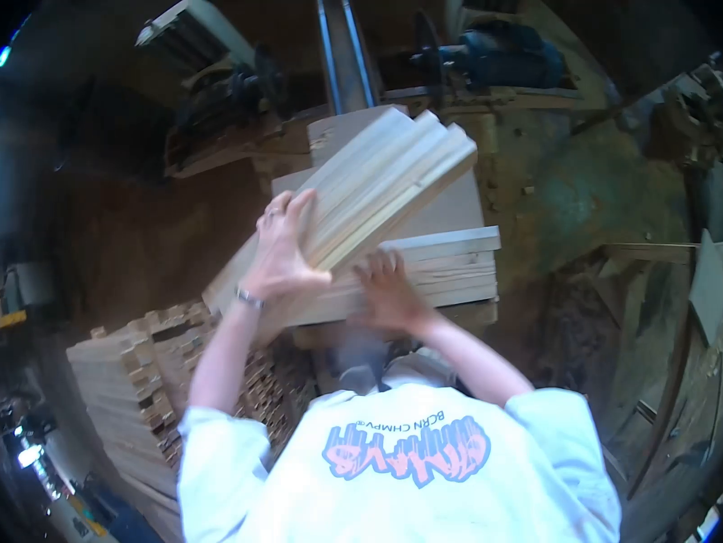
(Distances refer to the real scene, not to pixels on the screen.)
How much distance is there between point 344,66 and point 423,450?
981 mm

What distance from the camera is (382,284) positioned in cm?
47.6

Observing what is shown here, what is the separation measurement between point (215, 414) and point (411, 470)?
0.266 m

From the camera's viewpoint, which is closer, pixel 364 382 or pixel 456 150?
pixel 456 150

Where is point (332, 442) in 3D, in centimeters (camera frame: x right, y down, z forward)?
(-3.5, 20.3, 28.7)

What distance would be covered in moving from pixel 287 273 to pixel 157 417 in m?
0.508

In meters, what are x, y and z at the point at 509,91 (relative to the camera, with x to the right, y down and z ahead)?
(0.519, -0.642, 0.728)

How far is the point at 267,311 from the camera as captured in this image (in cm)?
39.3

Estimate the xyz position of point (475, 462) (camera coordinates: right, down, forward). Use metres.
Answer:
(0.117, 0.193, 0.217)

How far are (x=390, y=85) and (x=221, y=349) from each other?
1019 millimetres

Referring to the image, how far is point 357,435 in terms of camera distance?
29.4cm

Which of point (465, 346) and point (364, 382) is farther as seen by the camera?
point (364, 382)

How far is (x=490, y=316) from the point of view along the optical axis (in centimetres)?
55.0

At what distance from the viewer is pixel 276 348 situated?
3.505ft

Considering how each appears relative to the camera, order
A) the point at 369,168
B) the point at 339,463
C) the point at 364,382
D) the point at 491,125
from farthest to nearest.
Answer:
the point at 491,125
the point at 364,382
the point at 369,168
the point at 339,463

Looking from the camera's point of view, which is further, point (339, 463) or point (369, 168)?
point (369, 168)

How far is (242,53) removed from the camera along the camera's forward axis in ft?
1.987

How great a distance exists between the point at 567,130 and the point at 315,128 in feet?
4.685

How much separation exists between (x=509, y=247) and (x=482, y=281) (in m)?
0.914

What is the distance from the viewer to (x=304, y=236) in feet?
1.282

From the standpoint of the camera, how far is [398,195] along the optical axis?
1.152 feet

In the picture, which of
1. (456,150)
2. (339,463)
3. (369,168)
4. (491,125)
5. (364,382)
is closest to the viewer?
(339,463)

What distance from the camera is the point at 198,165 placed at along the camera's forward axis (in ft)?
3.446
